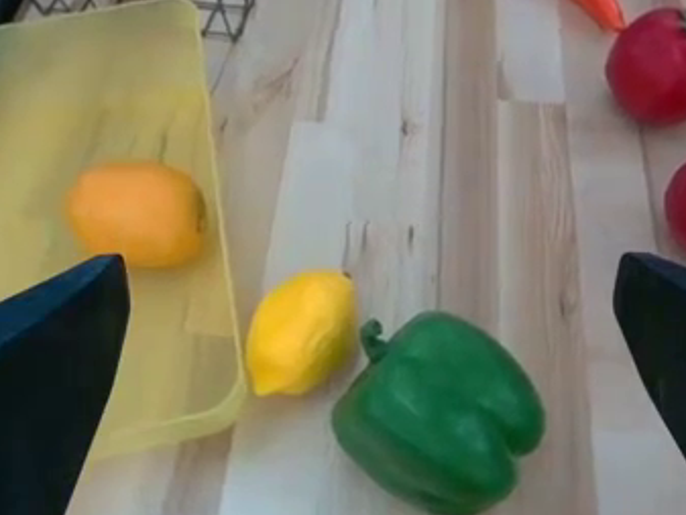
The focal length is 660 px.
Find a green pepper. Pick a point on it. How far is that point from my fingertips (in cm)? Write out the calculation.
Where the fingertips would meet: at (372, 289), depth: about 11.0 cm
Green pepper: at (438, 408), depth: about 26.4 cm
Forward = object depth - fingertip depth = 26.4 - 11.0 = 15.4 cm
Right of the fingertips: about 4.1 cm
Down from the fingertips: about 7.5 cm
Distance = sqrt(forward^2 + right^2 + down^2) = sqrt(15.4^2 + 4.1^2 + 7.5^2) = 17.6 cm
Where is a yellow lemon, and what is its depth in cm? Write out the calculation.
Position in the image: (304, 332)
Opposite edges: (301, 273), (301, 395)
Size in the image = 395 - 273 = 122 px
Actual size: about 5.8 cm
Depth = focal length * actual size / size in the image = 660 * 5.8 / 122 = 31.4 cm
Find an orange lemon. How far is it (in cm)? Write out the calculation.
Position in the image: (137, 214)
Opposite edges: (68, 215), (206, 215)
Size in the image = 206 - 68 = 138 px
Actual size: about 7.3 cm
Depth = focal length * actual size / size in the image = 660 * 7.3 / 138 = 34.9 cm
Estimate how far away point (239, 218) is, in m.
0.397
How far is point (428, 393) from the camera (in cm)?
26.7
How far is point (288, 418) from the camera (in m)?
0.332
